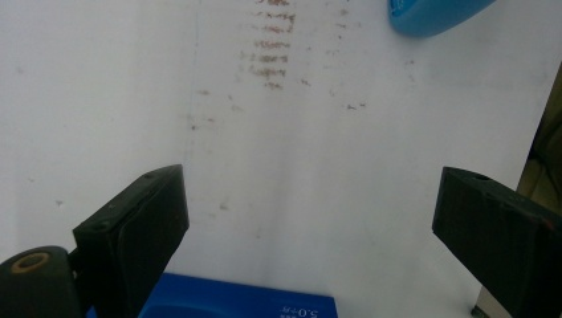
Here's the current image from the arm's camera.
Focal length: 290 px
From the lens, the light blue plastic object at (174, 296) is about 0.251 metres away.
